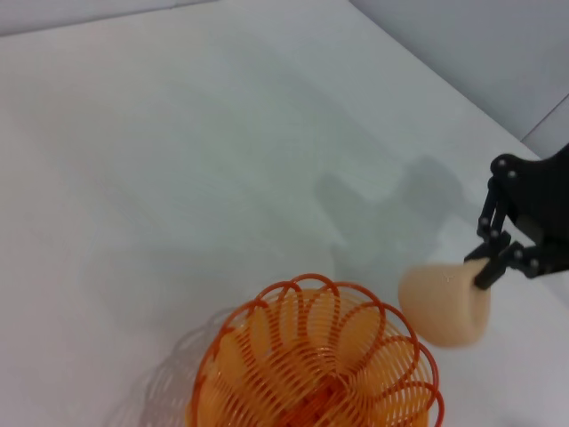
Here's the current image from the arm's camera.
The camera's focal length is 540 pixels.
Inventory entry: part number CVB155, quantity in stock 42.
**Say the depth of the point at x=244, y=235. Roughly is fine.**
About 43 cm from the camera.

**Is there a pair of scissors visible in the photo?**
No, there is not.

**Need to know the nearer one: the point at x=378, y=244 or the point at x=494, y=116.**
the point at x=378, y=244

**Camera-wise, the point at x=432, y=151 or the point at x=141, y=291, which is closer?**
Closer: the point at x=141, y=291

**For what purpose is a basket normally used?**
A basket is normally used for holding, storing or carrying items.

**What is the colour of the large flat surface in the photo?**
The surface is white or pale grey.

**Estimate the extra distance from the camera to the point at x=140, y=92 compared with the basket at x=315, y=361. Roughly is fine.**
My estimate is 13 cm.

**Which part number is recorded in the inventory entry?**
The part number is CVB155.

